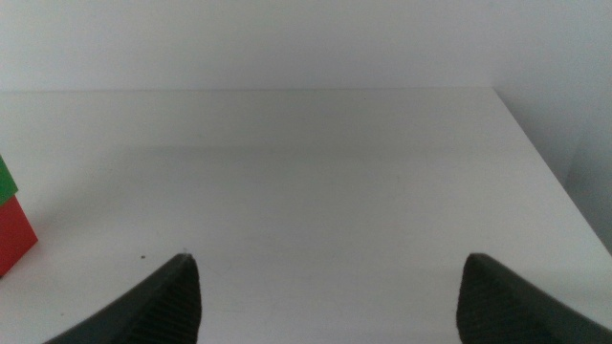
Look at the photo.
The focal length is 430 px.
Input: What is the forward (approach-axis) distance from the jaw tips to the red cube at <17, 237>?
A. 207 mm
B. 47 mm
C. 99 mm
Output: A
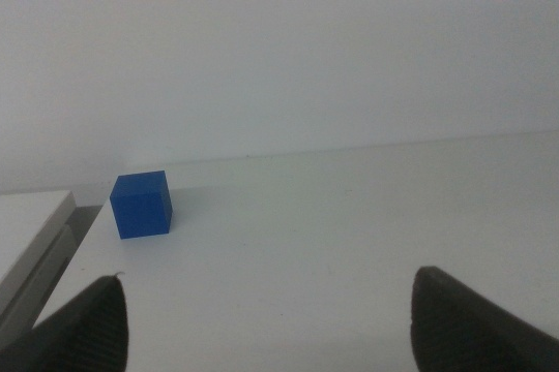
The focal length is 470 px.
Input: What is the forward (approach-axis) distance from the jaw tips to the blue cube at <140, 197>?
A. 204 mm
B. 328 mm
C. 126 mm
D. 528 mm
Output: B
